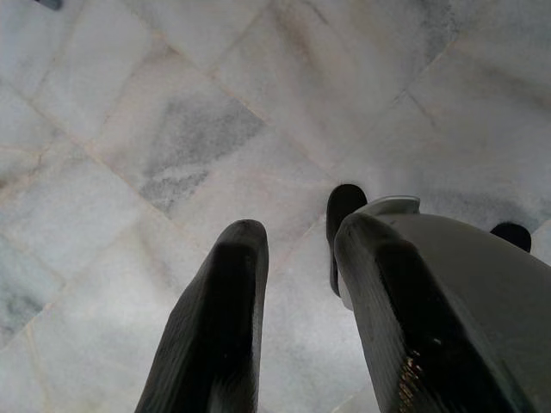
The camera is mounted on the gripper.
(1) Estimate the distance from the camera to the spot at pixel (x=280, y=297).
Solution: ~65.1 cm.
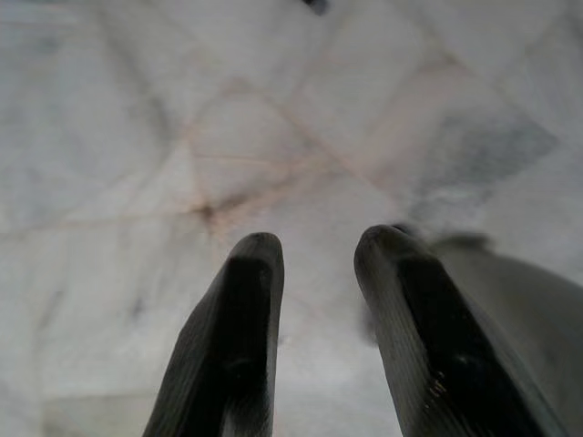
(2) Estimate the distance from the camera to the spot at pixel (x=363, y=153).
Solution: ~64.8 cm.
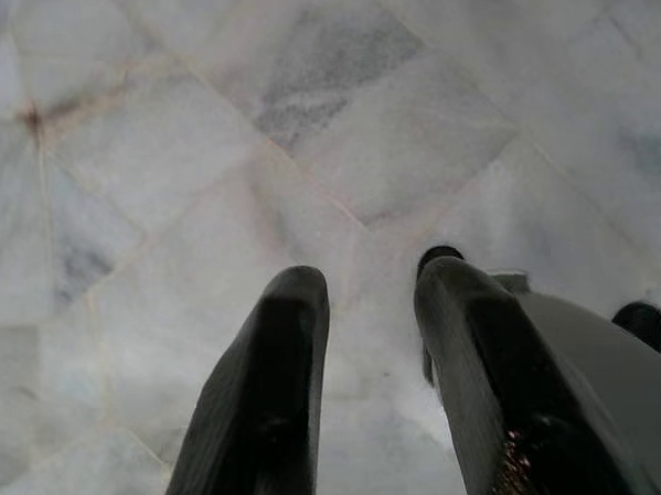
(3) Estimate the distance from the camera to the spot at pixel (x=62, y=462).
Solution: ~72.2 cm.
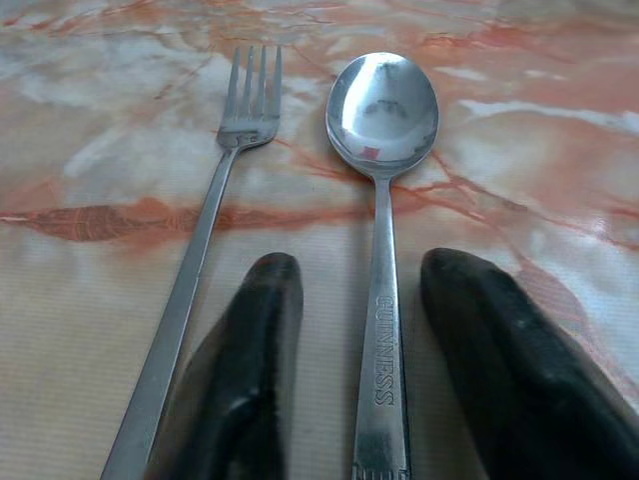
(4) Estimate the distance from the camera to the spot at pixel (x=45, y=447).
Solution: ~8.9 cm.
